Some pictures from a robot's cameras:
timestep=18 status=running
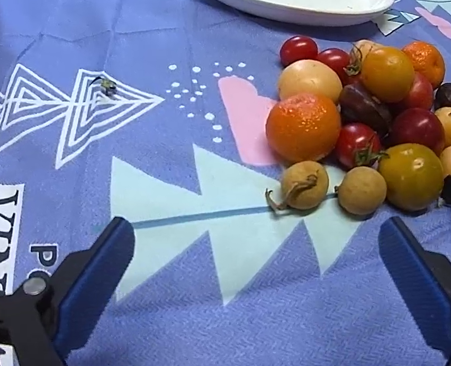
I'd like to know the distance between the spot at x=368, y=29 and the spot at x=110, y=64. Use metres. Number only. 0.270
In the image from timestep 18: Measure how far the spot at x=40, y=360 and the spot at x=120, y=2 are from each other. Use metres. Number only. 0.362
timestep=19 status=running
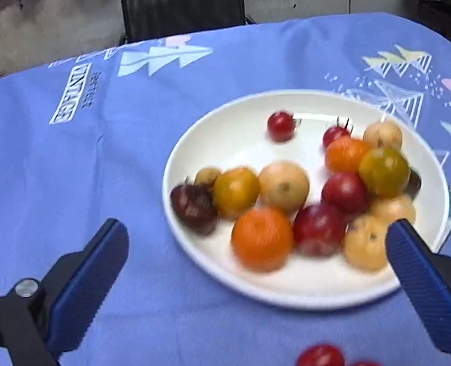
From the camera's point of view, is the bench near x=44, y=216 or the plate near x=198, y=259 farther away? bench
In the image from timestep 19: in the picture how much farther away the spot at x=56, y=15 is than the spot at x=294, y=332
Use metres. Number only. 0.858
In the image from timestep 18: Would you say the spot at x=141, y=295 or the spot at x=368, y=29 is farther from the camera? spot at x=368, y=29
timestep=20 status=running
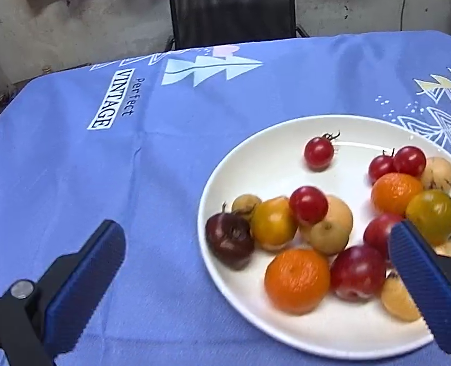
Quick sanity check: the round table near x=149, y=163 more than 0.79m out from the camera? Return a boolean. false
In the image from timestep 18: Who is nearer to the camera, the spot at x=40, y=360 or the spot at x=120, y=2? spot at x=40, y=360
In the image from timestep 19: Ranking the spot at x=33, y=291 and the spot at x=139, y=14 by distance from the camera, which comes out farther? spot at x=139, y=14
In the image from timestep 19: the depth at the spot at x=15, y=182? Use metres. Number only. 0.325
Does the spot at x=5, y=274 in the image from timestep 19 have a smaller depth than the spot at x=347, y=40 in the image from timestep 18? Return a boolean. true
